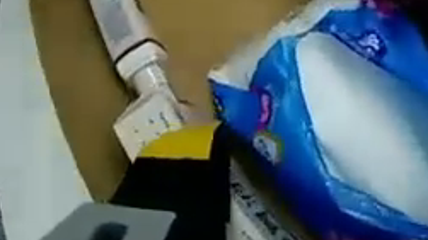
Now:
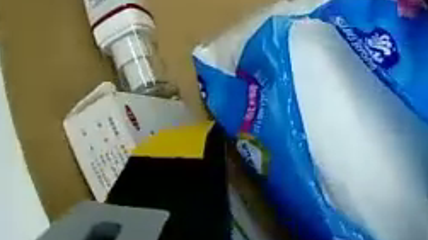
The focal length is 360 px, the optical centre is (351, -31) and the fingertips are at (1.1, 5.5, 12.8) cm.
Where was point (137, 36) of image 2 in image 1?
[157, 65]
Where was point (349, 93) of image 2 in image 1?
[346, 79]
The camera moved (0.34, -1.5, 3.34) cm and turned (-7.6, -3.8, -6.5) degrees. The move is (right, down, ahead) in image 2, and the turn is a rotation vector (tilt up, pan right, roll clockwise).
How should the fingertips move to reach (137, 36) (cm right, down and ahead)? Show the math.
Match in image 1: (157, 65)
Lens distortion: significant, but it mostly cancels in the depth
Without the rotation = (157, 65) rotated by (7.6, 3.8, 6.5) degrees = (184, -7)
Parallax in x = 184 − 137 = 47 px
Pixels from centre = 184 − 351 = -167 px
Depth = (focal length × move right − pixels from centre × move ahead) / parallax = (360 × 0.34 − (-167) × 3.34) / 47 = (122.4 − (-557.78)) / 47 = 680.18 / 47 = 14.5 cm
Right of the camera ≈ -10.0 cm
Down from the camera ≈ 3.1 cm
Offset = (right, down, depth) − fingertips = (-10.0, 3.1, 14.5) − (1.1, 5.5, 12.8) = (-11.1, -2.4, 1.7) cm
Is that point where the fingertips would close? no
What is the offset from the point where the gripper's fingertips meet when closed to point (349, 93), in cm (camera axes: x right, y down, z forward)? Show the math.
Match in image 1: (346, 79)
Lens distortion: small
Without the rotation = (346, 79) rotated by (7.6, 3.8, 6.5) degrees = (360, 29)
Parallax in y = 29 − 93 = -64 px
Pixels from centre = 29 − (-31) = 60 px
Depth = (focal length × move down − pixels from centre × move ahead) / parallax = (360 × (-1.5) − 60 × 3.34) / (-64) = (-540 − 200.4) / (-64) = -740.4 / (-64) = 11.6 cm
Right of the camera ≈ -0.1 cm
Down from the camera ≈ 4.2 cm
Offset = (right, down, depth) − fingertips = (-0.1, 4.2, 11.6) − (1.1, 5.5, 12.8) = (-1.2, -1.3, -1.2) cm
Is that point where the fingertips would close? maybe
